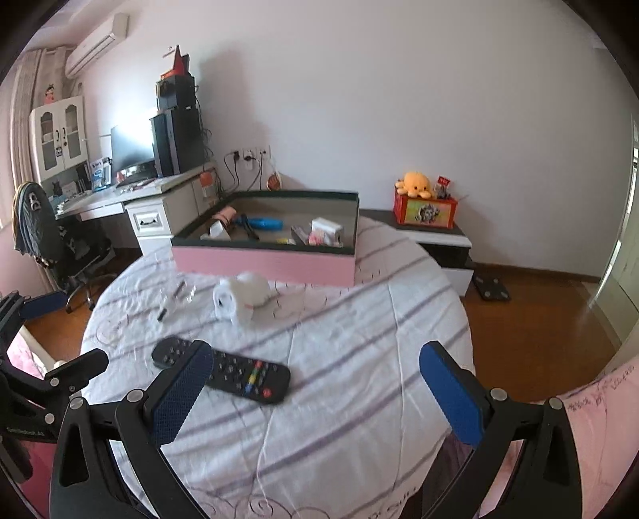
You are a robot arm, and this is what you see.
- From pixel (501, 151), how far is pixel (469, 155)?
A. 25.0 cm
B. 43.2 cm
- A
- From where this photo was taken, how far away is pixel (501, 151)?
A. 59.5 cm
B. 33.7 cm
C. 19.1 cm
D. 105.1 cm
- D
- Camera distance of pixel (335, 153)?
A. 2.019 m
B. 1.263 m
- B
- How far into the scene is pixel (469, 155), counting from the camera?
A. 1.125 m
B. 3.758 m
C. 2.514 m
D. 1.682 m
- A
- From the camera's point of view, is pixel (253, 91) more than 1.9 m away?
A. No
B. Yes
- A
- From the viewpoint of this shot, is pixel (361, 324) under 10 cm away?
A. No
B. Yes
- A
